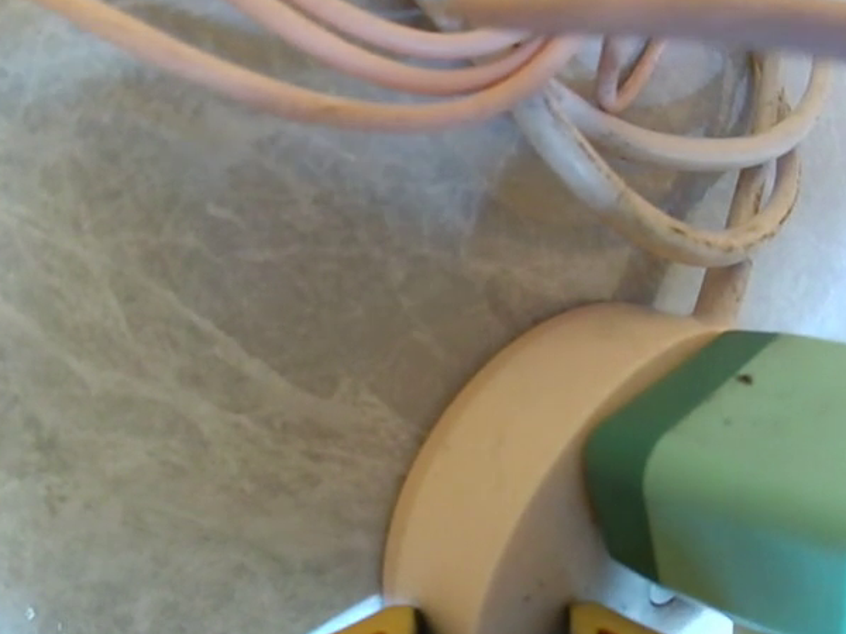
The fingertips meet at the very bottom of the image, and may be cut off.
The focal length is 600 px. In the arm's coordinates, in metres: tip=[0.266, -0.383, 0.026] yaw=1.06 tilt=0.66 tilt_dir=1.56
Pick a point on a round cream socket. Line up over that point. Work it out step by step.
Round cream socket: pixel (502, 495)
Spot straight below the gripper: (493, 617)
Offset right in the picture ≈ 0.000 m
Offset up in the picture ≈ 0.024 m
Picture right, in the arm's axes = (cos(yaw), sin(yaw)) = (cos(1.06), sin(1.06)) = (0.489, 0.872)
Picture up, in the arm's axes = (-sin(yaw), cos(yaw)) = (-0.872, 0.489)
Move = offset right × picture right + offset up × picture up = 0.000 × (0.489, 0.872) + 0.024 × (-0.872, 0.489) = (-0.021, 0.012) m
New position = tip + move = (0.266, -0.383) + (-0.021, 0.012) = (0.245, -0.371) m
Length of the move = √((-0.021)² + 0.012²) = 0.024 m
Already lined up (within 0.02 m)? 0.024 ≥ 0.02, so no
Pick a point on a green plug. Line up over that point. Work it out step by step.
Green plug: pixel (771, 495)
Spot straight below the gripper: (493, 617)
Offset right in the picture ≈ 0.012 m
Offset up in the picture ≈ 0.034 m
Picture right, in the arm's axes = (cos(yaw), sin(yaw)) = (cos(1.06), sin(1.06)) = (0.489, 0.872)
Picture up, in the arm's axes = (-sin(yaw), cos(yaw)) = (-0.872, 0.489)
Move = offset right × picture right + offset up × picture up = 0.012 × (0.489, 0.872) + 0.034 × (-0.872, 0.489) = (-0.024, 0.027) m
New position = tip + move = (0.266, -0.383) + (-0.024, 0.027) = (0.242, -0.356) m
Length of the move = √((-0.024)² + 0.027²) = 0.036 m
Already lined up (within 0.02 m)? 0.036 ≥ 0.02, so no
